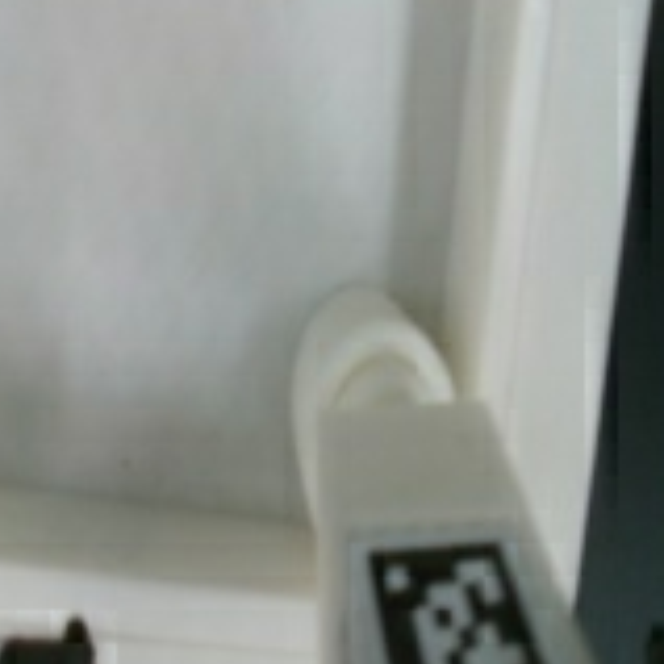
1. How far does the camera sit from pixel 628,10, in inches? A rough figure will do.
around 5 inches
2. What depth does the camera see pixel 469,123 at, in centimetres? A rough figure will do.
around 15 centimetres
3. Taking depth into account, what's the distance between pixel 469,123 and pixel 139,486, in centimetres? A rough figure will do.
around 9 centimetres
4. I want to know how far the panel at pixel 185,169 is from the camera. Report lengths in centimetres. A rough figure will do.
around 14 centimetres
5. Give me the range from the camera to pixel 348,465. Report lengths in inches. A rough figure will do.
around 4 inches
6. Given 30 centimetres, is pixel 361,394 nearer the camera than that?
yes
